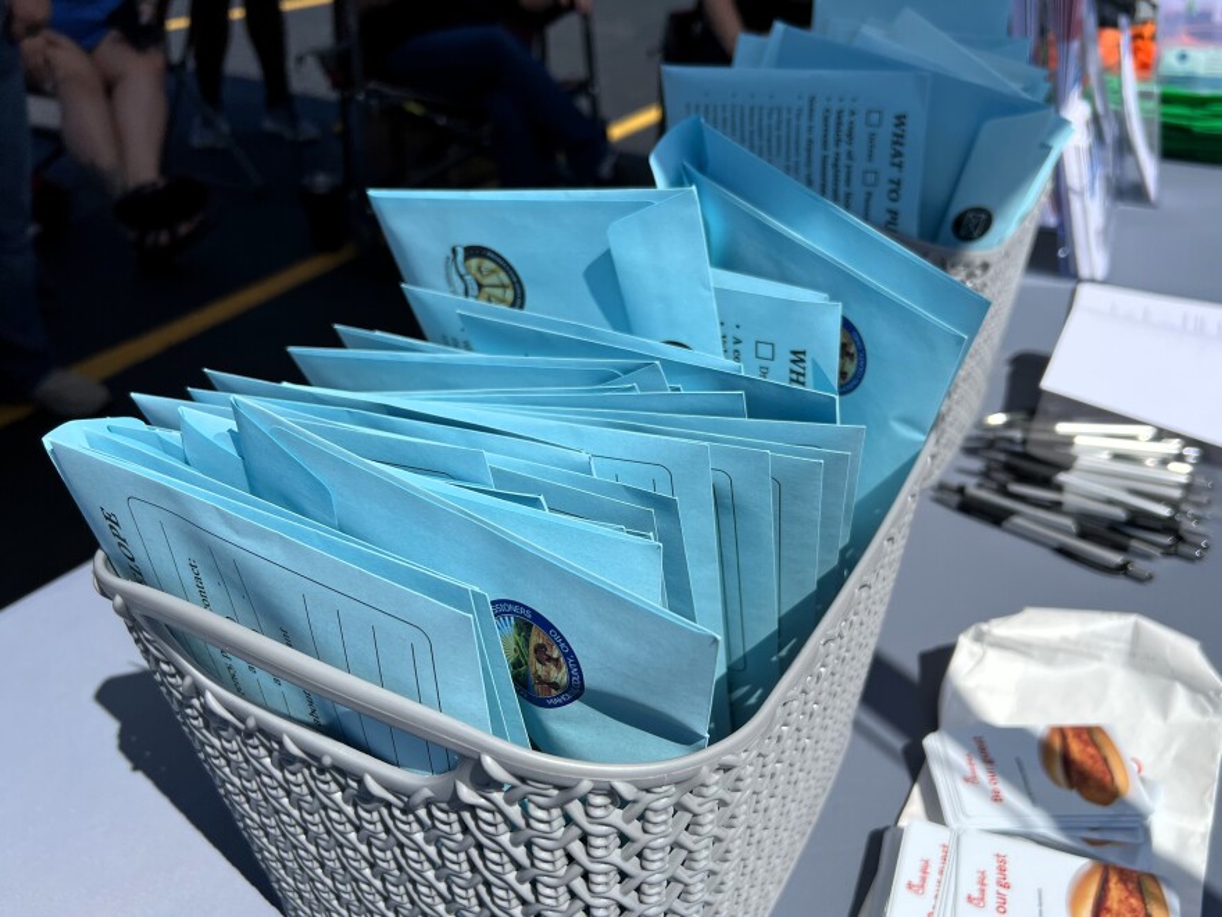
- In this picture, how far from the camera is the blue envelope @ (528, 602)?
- Looks like 0.602 m.
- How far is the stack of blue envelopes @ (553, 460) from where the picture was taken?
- Its depth is about 0.646 m.
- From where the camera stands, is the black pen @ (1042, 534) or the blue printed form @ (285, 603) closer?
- The blue printed form is in front.
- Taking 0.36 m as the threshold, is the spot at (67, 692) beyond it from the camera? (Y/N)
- Y.
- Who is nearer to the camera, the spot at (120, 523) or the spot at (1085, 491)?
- The spot at (120, 523) is in front.
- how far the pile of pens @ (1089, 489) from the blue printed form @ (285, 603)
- approx 0.493 m
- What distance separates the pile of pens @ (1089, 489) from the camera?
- Roughly 0.920 m.
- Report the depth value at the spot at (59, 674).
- 0.847 m or so.
